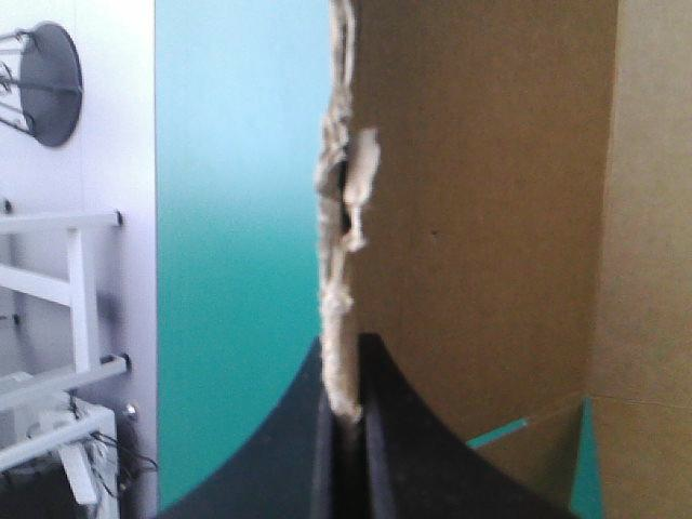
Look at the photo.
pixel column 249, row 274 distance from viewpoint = 50.0 centimeters
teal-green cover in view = 1
